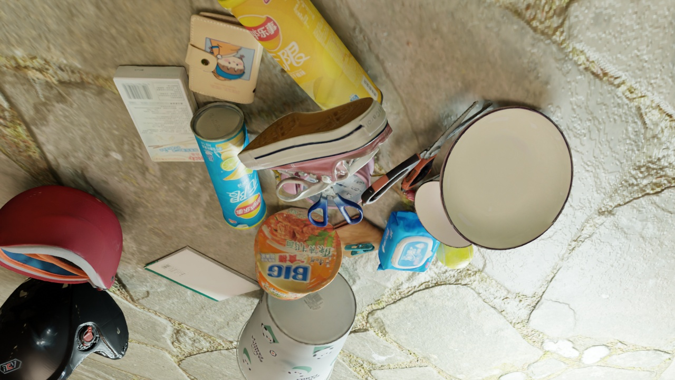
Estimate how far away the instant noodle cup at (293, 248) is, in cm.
84.9
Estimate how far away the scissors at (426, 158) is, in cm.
66.6
